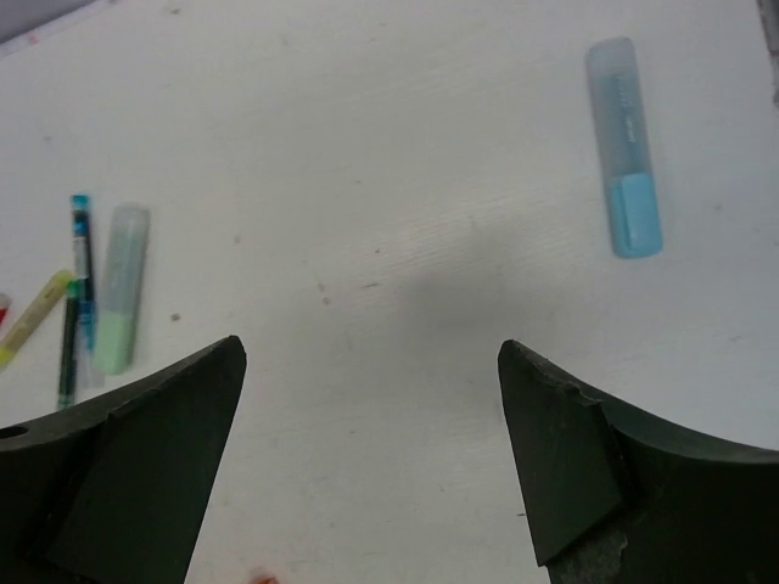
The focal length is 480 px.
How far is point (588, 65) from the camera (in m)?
0.268
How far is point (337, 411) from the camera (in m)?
0.318
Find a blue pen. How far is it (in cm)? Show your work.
Location: (79, 201)
Edge pixels: (80, 194), (88, 349)
Size in pixels = √((88 - 80)² + (349 - 194)²) = 155 px
Real size ≈ 11.3 cm
Depth = focal length × real size / size in pixels = 480 × 11.3 / 155 = 35.0 cm
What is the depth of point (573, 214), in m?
0.277
